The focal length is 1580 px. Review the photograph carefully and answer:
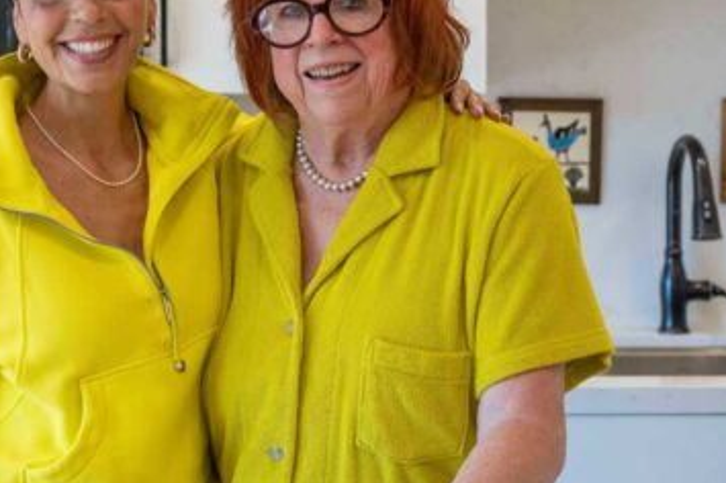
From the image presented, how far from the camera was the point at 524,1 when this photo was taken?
10.8 ft

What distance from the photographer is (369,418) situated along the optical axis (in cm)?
157

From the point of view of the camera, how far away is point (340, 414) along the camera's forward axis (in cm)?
158

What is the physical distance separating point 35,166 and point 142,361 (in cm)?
25

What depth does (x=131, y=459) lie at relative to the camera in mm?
1587

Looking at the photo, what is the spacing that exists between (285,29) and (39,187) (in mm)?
299

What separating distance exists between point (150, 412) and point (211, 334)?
0.11 meters

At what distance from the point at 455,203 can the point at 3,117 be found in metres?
0.48

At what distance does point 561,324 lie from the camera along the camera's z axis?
1.56 metres

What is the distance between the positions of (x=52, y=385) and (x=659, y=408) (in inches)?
54.8

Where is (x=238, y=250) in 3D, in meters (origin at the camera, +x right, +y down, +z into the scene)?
(-0.13, 0.01, 1.68)

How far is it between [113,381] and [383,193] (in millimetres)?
333

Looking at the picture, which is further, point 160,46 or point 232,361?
point 160,46

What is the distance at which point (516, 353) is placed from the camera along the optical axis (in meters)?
1.54

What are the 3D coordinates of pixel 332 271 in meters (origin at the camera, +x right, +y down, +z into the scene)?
(-0.03, 0.03, 1.61)

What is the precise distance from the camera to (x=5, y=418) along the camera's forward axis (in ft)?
5.30

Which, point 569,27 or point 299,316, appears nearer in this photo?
point 299,316

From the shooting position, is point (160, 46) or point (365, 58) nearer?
point (365, 58)

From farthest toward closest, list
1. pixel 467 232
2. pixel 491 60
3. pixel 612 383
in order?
pixel 491 60 → pixel 612 383 → pixel 467 232

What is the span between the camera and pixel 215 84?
2.92m

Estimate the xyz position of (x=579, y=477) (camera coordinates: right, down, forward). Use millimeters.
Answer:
(363, 398, 2718)

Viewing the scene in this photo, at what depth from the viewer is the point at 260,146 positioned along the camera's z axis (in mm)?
1726

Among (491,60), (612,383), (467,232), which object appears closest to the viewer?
(467,232)
